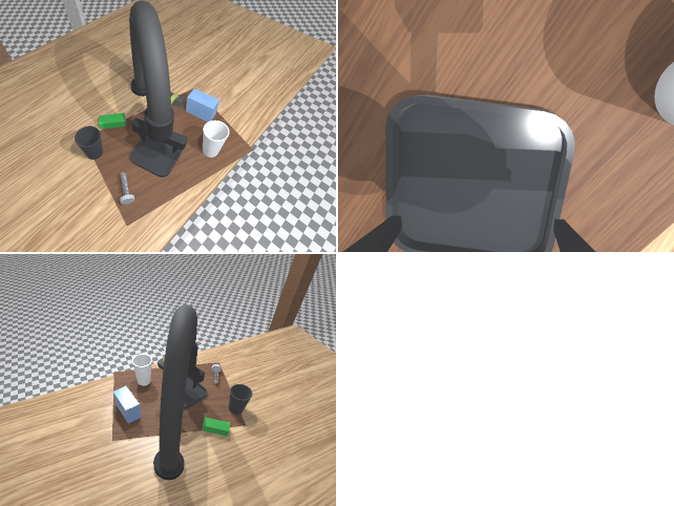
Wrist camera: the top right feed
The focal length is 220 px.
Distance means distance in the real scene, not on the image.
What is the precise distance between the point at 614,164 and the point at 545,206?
0.062 metres

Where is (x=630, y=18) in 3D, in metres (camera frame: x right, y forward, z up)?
(0.081, 0.149, 0.070)

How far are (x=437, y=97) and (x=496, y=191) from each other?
0.085m

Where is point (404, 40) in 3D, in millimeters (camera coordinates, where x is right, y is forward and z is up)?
(-70, 151, 59)

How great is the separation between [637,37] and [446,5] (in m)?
0.129

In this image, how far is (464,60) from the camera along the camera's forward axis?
0.154 m

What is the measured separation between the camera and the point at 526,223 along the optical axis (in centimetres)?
17.6

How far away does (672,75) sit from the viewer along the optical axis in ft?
0.469

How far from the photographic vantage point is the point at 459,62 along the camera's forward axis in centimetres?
15.4

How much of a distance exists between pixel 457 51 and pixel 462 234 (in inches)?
5.72

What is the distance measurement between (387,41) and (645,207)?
23.2 cm

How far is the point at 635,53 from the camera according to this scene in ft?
0.501

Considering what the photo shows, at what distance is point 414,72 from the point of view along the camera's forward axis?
6.11 inches

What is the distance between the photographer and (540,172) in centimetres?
16.7

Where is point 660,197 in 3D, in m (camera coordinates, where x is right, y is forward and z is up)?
(0.122, 0.174, -0.057)

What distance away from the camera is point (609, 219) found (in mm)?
178

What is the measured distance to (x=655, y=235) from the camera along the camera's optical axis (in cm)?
18.1
